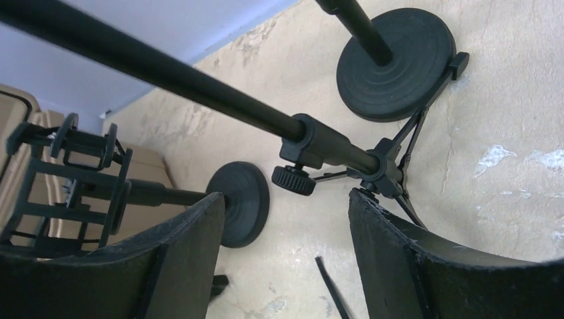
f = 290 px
**Question:** Of the tripod stand at pixel (326, 147) and pixel (429, 125), which has the smaller depth?
**Answer:** The tripod stand at pixel (326, 147), by the look of it.

**Question:** What distance separates pixel (543, 229) from the camera? No need to be exact.
**Answer:** Around 19 cm.

**Question:** Guess how far pixel (112, 112) is from the lens. No need to be exact.
**Answer:** Depth: 72 cm.

**Question:** What's the 3D distance the tripod stand at pixel (326, 147) to pixel (112, 112)? No need to be exact.
**Answer:** About 75 cm apart.

**Question:** Between pixel (543, 229) and pixel (245, 227), how far is it? No need to be exact.
**Answer:** About 27 cm, straight-line.

**Question:** Pixel (245, 227) is how far from the camera? No need to be exact.
**Answer:** It's about 34 cm away.

**Question:** which is nearer, pixel (261, 304) or pixel (378, 272)
**Answer:** Should be pixel (378, 272).

**Question:** Depth reading at pixel (306, 186)? No need to be exact.
**Answer:** I'd estimate 14 cm.

